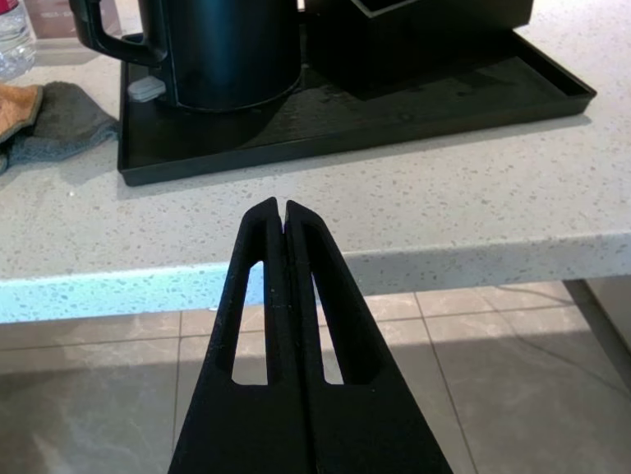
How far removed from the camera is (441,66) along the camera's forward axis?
0.50 m

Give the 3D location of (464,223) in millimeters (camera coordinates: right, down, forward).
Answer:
(94, -9, 362)

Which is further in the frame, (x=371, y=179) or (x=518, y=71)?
(x=518, y=71)

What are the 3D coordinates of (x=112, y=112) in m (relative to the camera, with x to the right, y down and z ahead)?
(-0.186, -0.114, 0.467)

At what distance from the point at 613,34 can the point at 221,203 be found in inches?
16.23

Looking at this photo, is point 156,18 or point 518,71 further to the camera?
point 518,71

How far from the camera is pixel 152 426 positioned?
1.20 metres

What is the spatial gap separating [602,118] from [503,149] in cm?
8.9

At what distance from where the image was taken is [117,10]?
606 millimetres

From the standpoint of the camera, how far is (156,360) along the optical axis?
1.32 meters

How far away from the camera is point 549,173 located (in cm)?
39.8

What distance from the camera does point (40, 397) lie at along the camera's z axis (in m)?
1.24

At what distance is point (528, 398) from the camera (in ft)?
4.18

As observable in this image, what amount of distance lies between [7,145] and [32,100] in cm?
6.4

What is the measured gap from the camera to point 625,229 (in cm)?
35.9

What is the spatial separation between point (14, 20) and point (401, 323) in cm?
113.2

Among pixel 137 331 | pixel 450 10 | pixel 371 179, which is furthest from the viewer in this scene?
pixel 137 331

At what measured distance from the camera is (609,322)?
1420 millimetres

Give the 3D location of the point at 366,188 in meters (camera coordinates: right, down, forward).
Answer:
(0.034, -0.034, 0.385)

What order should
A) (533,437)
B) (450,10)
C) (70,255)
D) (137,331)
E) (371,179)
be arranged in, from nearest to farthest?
(70,255) → (371,179) → (450,10) → (533,437) → (137,331)

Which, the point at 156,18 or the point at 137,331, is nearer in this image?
the point at 156,18

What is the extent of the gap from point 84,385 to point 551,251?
1.22 meters

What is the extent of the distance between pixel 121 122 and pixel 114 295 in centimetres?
15.5
